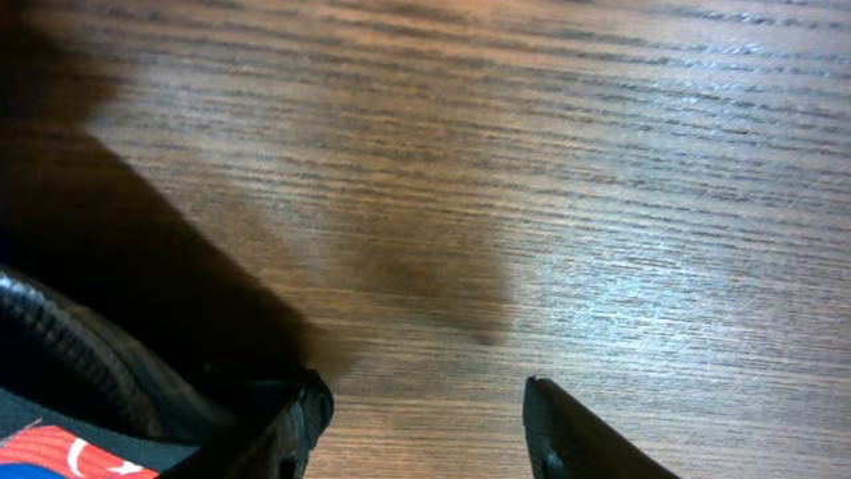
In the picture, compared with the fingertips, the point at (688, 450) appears lower.
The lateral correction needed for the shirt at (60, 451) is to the left.
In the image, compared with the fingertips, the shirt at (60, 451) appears lower.
